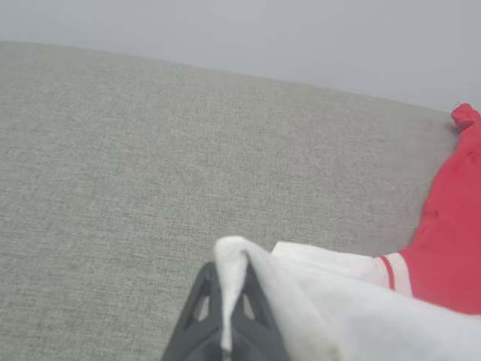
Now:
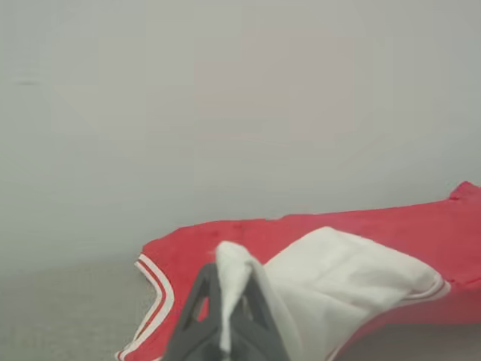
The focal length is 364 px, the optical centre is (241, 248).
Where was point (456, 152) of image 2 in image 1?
out of view
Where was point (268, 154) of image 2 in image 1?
[383, 28]
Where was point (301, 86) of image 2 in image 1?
out of view
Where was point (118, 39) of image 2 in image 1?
out of view
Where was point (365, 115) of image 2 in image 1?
out of view
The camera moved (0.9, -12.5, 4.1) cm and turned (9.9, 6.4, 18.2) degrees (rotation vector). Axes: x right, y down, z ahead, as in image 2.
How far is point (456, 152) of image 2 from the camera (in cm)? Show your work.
Match in image 1: out of view, so can't triangulate
Estimated depth: about 62.3 cm
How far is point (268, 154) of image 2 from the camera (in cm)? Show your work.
Match in image 1: (383, 28)
Lens distortion: too large to triangulate
Estimated depth: about 54.2 cm
